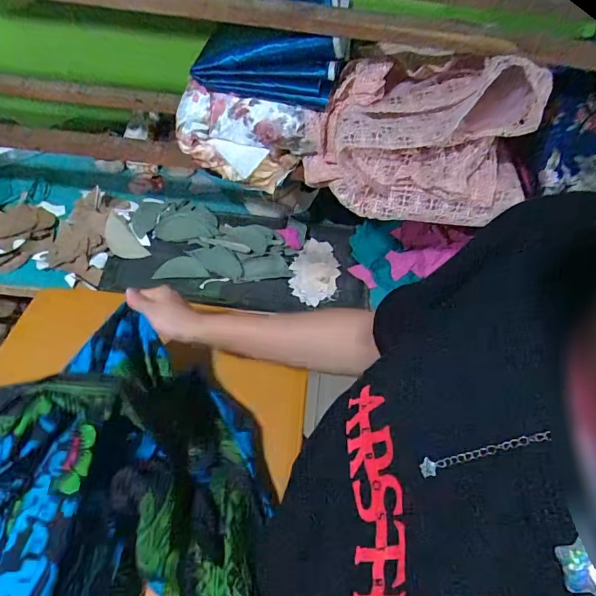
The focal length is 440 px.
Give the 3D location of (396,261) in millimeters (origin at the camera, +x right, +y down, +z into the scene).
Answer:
(206, -76, 916)

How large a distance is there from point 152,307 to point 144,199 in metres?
0.517

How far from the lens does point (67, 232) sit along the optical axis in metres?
0.906

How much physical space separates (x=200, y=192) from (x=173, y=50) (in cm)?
28.9

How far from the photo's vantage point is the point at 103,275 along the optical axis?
880 mm

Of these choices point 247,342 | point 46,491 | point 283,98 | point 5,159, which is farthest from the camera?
point 5,159

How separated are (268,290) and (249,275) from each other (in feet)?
0.160

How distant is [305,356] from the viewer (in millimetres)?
509

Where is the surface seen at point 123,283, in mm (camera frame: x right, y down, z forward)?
(-351, -28, 882)

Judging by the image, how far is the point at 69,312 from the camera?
74.5cm

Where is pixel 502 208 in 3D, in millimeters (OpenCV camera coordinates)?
(304, -133, 652)

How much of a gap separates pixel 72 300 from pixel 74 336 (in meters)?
0.063

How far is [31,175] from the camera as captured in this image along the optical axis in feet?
3.282

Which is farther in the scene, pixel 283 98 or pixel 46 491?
pixel 283 98

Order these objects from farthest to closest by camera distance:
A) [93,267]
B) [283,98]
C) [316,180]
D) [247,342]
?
[93,267] → [316,180] → [283,98] → [247,342]

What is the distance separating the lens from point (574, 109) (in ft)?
2.059

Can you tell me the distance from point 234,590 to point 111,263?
0.648 metres

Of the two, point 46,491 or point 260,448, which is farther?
point 260,448

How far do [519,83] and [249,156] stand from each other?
38.0cm

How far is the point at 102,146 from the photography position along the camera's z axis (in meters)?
0.700

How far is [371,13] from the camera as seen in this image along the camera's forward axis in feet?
1.801

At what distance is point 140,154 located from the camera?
0.711 meters

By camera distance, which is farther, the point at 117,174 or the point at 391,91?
the point at 117,174
